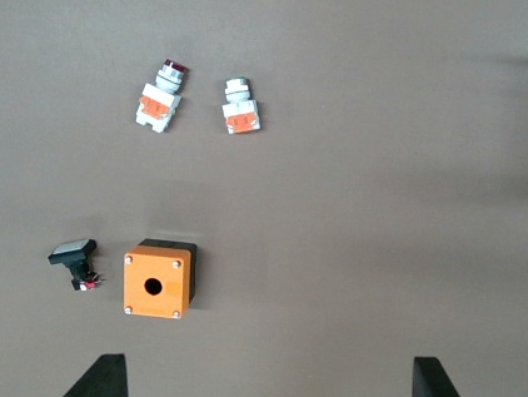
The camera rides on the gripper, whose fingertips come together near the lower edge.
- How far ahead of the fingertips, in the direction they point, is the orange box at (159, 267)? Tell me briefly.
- The orange box at (159, 267): 40.7 cm.
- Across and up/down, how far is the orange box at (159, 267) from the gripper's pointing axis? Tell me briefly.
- Move 15.7 cm to the left and 5.3 cm down.
